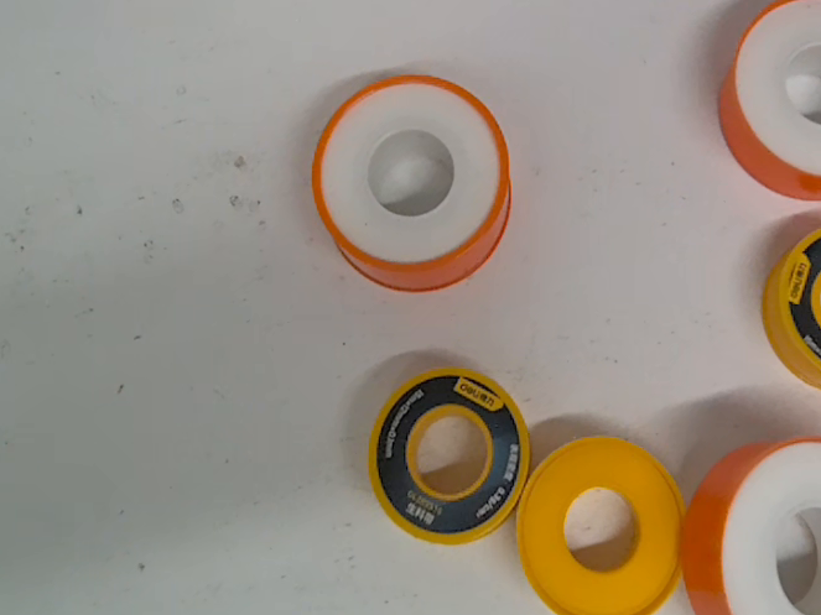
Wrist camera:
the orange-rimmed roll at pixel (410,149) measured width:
7 cm.
